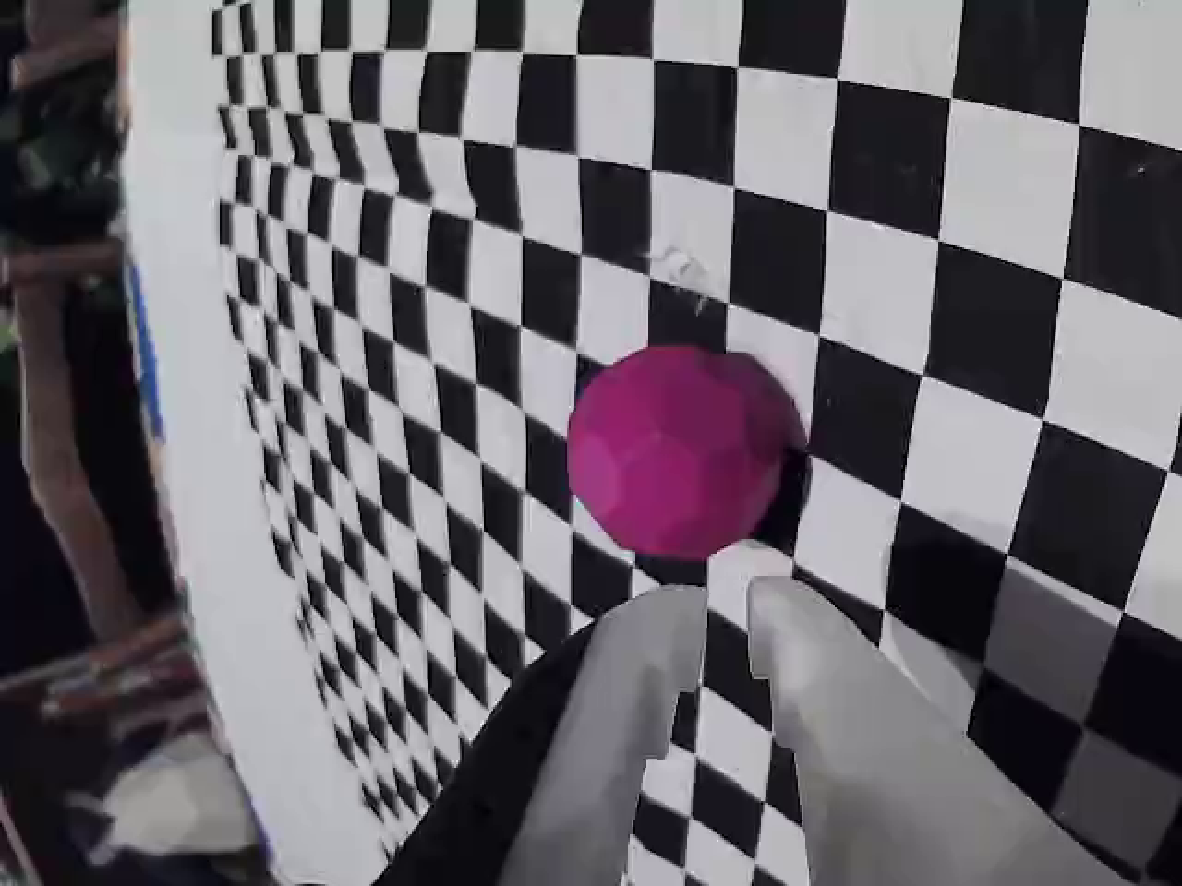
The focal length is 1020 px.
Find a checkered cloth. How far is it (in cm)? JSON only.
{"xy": [961, 240], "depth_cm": 13.1}
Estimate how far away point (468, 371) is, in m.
0.240
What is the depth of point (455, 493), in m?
0.264
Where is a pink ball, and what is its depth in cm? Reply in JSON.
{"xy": [680, 451], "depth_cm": 14.5}
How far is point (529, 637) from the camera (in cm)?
24.9
